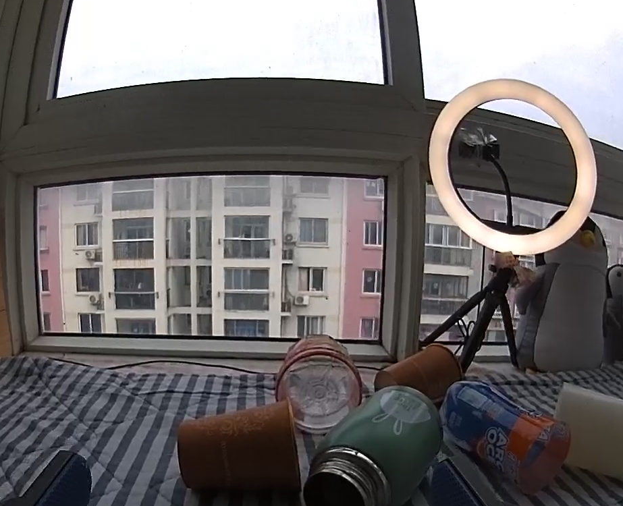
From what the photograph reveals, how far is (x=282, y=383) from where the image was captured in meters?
0.379

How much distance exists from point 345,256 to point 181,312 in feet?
0.998

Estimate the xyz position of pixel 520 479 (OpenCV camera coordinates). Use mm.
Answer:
(169, 164, 259)

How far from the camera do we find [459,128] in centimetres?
59.9

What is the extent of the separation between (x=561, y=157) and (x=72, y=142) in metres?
0.845

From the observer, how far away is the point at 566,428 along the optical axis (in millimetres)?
274

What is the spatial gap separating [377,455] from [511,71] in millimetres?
786

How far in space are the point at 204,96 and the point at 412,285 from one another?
452 millimetres

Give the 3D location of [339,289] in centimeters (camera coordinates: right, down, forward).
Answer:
(5.0, 6.3, 72.5)

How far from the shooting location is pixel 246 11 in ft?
2.126

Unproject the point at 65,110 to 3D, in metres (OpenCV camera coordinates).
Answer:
(-0.408, -0.267, 0.601)

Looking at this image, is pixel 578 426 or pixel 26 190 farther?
pixel 26 190

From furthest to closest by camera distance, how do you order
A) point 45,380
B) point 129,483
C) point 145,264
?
1. point 145,264
2. point 45,380
3. point 129,483

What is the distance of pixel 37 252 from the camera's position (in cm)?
66.2

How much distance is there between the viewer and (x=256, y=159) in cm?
65.5

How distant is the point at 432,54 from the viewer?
0.695 metres

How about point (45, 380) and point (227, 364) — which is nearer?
point (45, 380)

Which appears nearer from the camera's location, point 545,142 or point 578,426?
point 578,426

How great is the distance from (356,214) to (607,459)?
1.774 ft

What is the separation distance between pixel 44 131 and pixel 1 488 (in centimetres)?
59.8

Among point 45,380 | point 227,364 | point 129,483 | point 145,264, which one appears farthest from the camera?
point 145,264

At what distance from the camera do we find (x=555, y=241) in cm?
52.9

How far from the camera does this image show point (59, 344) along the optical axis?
63.3 cm
